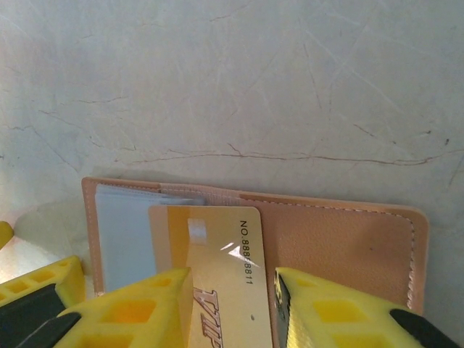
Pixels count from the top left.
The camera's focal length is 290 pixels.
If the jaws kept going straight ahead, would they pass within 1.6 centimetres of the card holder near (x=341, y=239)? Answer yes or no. no
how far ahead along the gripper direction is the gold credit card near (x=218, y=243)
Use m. 0.025 metres ahead.
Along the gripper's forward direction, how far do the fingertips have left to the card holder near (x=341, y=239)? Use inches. Something like 0.3 inches.
